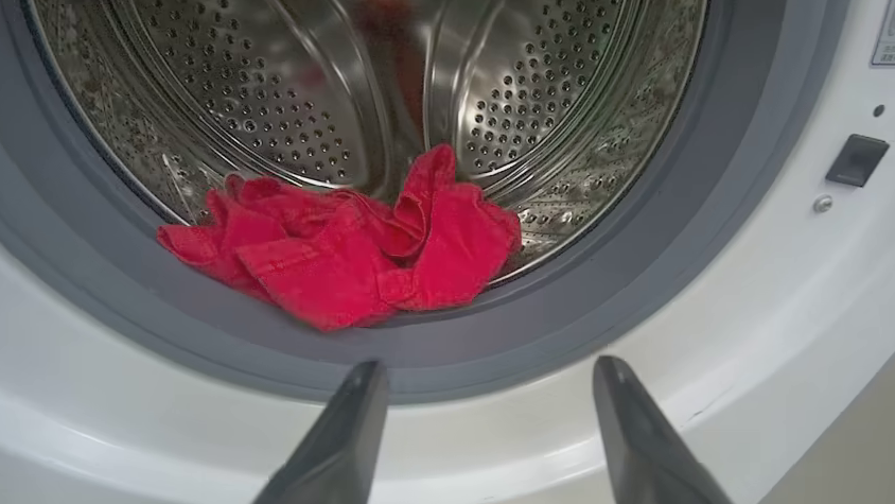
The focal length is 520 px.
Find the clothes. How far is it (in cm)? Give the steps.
Location: (346, 248)
Endpoints: (196, 268), (518, 218)
Size in the image = √((518 − 196)² + (268 − 218)²) = 326 px
Real size ≈ 18.4 cm
Distance = focal length × real size ÷ size in the image = 520 × 18.4 ÷ 326 = 29.3 cm
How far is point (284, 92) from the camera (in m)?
0.506
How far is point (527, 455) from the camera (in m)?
0.331
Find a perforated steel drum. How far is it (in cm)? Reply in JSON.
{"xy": [287, 58], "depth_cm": 48.7}
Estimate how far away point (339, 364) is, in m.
0.268
